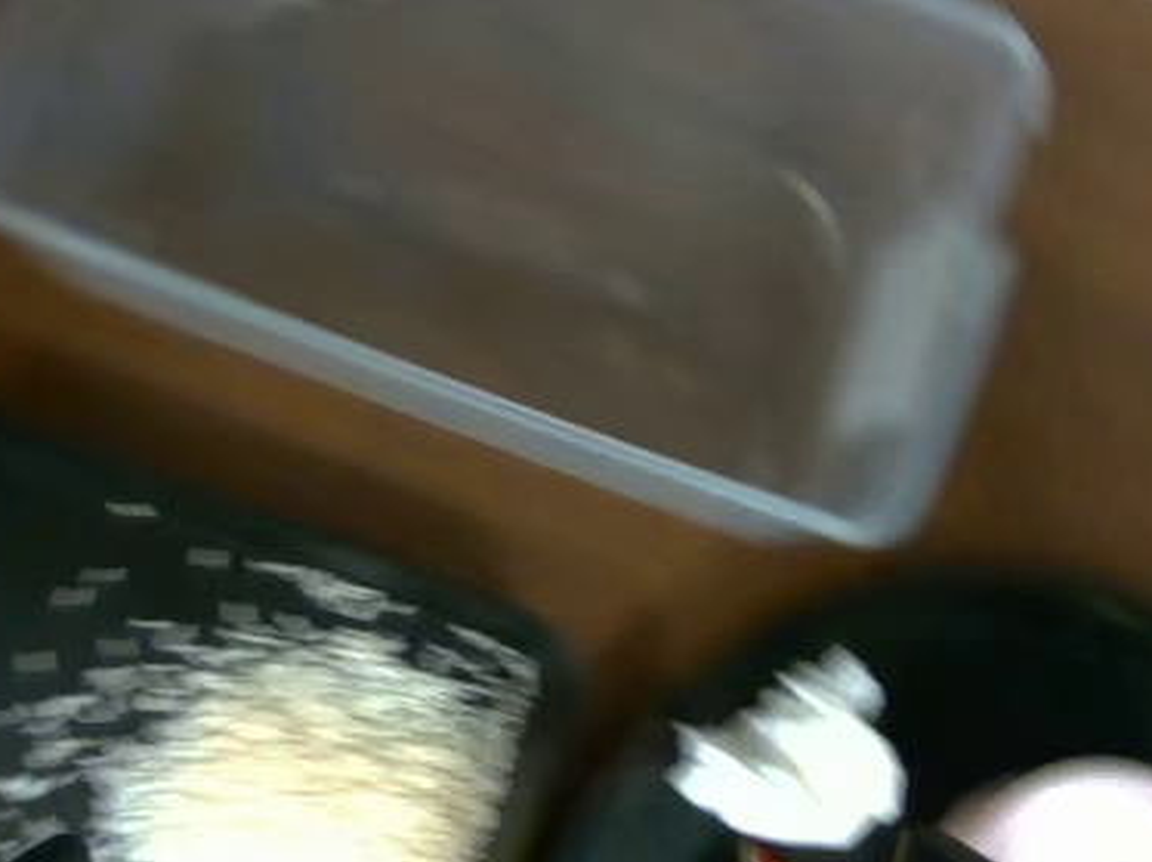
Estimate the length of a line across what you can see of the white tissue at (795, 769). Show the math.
Physical span ≈ 6.5 cm
Edges: (710, 814), (875, 729)
Span in the image = √((875 - 710)² + (814 - 729)²) = 186 px
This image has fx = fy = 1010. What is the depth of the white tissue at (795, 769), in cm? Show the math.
Depth = focal length × physical span / span in the image = 1010 × 6.5 / 186 = 35.3 cm
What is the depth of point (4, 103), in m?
0.312
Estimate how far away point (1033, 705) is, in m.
0.396
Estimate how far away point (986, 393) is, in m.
0.417
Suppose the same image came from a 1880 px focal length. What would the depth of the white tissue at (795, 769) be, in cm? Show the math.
Depth = focal length × physical span / span in the image = 1880 × 6.5 / 186 = 65.7 cm
